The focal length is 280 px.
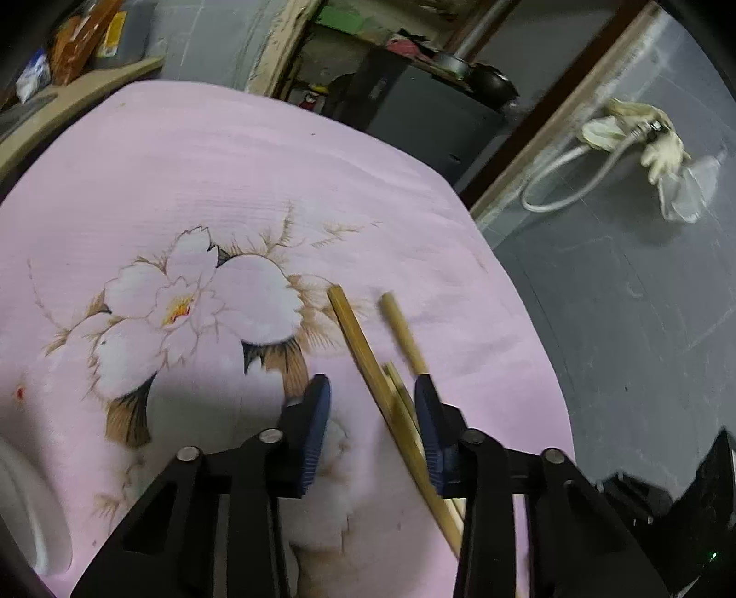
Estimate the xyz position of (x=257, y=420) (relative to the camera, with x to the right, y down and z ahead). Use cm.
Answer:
(-4.4, 4.3, 9.8)

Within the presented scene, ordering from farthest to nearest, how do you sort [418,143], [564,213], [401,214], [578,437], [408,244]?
[418,143] → [564,213] → [578,437] → [401,214] → [408,244]

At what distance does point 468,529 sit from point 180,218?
0.598 ft

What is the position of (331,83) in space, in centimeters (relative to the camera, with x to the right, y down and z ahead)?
(-20.6, -122.1, 114.6)

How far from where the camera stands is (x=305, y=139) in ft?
0.739

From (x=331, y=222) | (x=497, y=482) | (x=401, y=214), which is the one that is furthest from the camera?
(x=401, y=214)

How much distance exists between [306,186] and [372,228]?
0.059 m

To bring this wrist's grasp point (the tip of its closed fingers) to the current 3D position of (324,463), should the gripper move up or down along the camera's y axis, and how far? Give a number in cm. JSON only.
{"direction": "down", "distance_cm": 2.8}

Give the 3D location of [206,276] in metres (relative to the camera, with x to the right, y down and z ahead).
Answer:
(-0.078, -0.016, 0.118)

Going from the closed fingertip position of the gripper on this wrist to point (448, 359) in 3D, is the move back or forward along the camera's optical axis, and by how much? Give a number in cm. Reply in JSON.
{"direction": "forward", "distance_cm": 3.4}

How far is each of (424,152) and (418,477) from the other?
3.623 feet

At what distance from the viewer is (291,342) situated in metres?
0.126

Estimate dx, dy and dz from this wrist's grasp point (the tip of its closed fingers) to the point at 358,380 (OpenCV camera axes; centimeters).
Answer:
(-0.5, -0.1, 0.2)

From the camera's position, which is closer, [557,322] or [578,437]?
[578,437]

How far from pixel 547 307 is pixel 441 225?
0.617 metres

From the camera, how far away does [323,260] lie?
16.1cm

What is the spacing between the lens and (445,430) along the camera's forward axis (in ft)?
0.276

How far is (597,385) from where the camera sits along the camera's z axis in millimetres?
509

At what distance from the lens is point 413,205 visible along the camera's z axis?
0.253 meters

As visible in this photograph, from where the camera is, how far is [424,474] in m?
0.115

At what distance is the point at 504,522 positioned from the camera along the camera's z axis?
45mm

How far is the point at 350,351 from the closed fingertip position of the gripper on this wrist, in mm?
19

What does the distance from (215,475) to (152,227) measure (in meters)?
0.129

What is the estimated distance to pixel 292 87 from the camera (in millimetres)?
1195

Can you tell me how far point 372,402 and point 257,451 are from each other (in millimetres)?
69

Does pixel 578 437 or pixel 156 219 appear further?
pixel 578 437

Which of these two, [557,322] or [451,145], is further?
[451,145]
